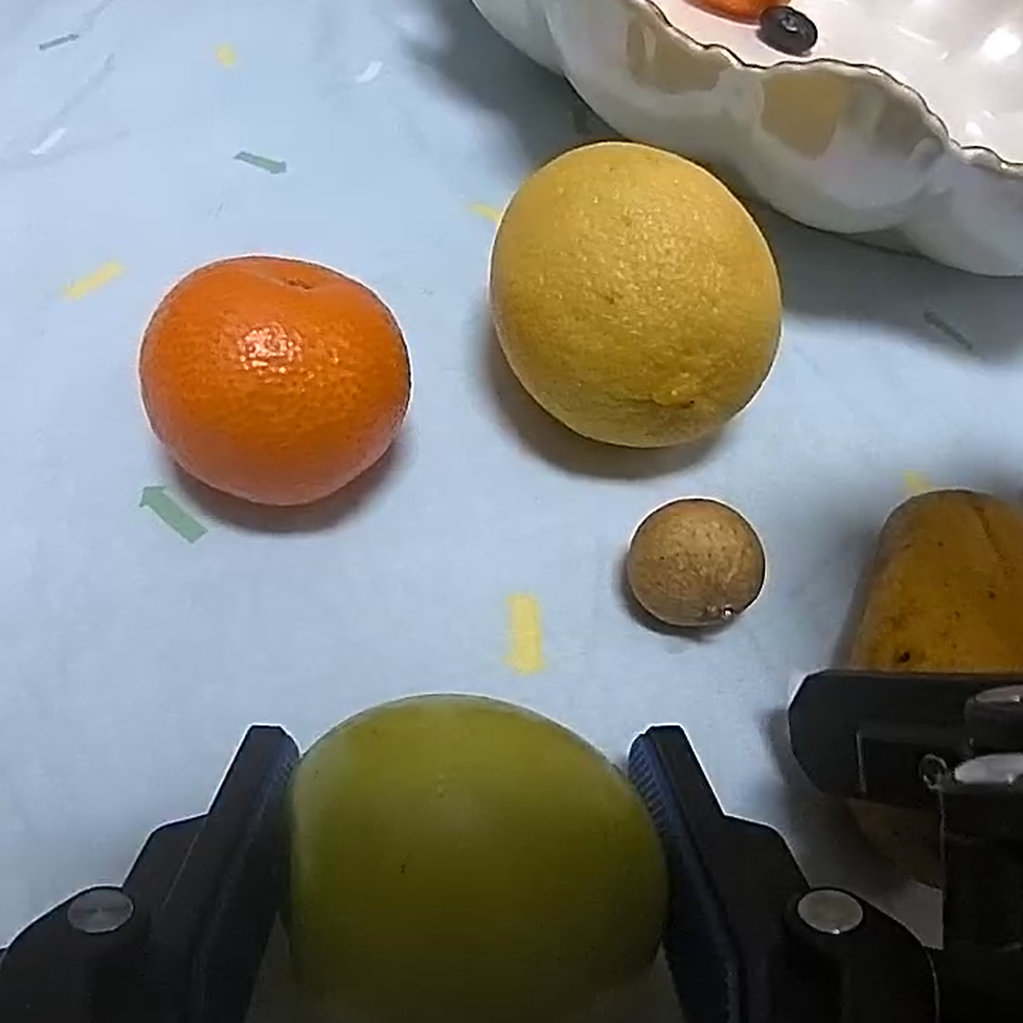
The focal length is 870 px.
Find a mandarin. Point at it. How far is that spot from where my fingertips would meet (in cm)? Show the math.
Where the fingertips would meet: at (459, 751), depth ≈ 13.1 cm
Mandarin: at (272, 364), depth ≈ 13.0 cm
Forward = object depth − fingertip depth = 13.0 − 13.1 = -0.1 cm
Right of the fingertips ≈ -2.9 cm
Down from the fingertips ≈ -5.9 cm
Distance = √(forward² + right² + down²) = √((-0.1)² + (-2.9)² + (-5.9)²) = 6.6 cm
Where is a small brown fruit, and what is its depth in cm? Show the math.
Pixel: (697, 563)
Edges: (626, 563), (764, 563)
Apparent size = 764 − 626 = 138 px
Real size ≈ 2.3 cm
Distance = focal length × real size / apparent size = 870 × 2.3 / 138 = 14.5 cm
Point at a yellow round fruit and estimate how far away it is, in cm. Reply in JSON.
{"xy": [634, 281], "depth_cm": 13.3}
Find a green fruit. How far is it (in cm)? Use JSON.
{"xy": [476, 870], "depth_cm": 7.9}
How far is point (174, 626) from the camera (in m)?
0.14
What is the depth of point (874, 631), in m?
0.13
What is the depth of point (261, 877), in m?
0.09
